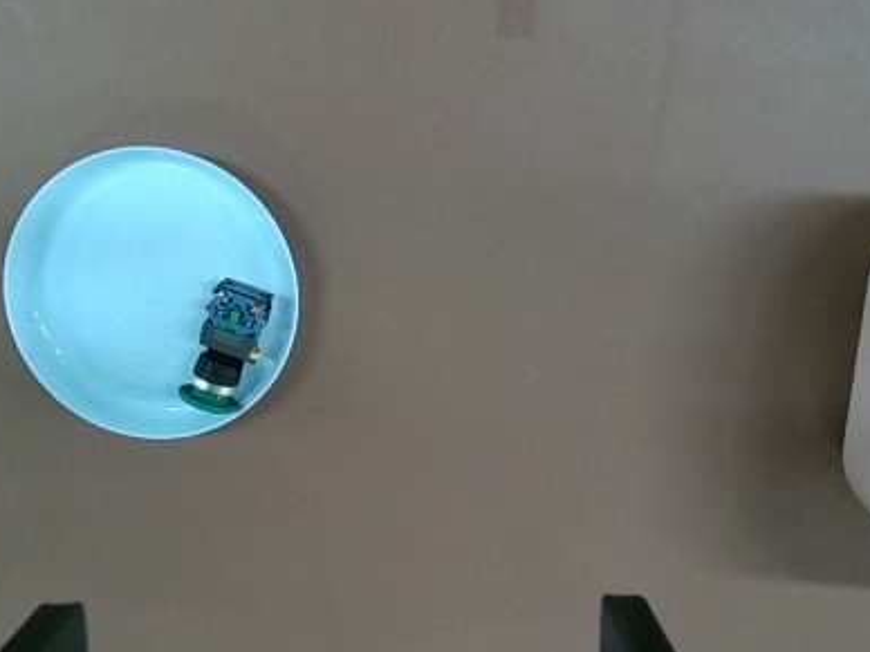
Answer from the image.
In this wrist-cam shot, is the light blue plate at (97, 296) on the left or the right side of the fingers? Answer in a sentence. To reach the light blue plate at (97, 296), the hand has to go left.
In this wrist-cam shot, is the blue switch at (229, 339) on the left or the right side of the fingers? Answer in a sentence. To reach the blue switch at (229, 339), the hand has to go left.
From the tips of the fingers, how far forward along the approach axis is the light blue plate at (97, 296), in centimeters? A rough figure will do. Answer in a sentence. The forward offset of the light blue plate at (97, 296) from the gripper's fingertips along the approach axis is 39 cm.
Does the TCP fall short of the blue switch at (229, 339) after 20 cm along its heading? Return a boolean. True
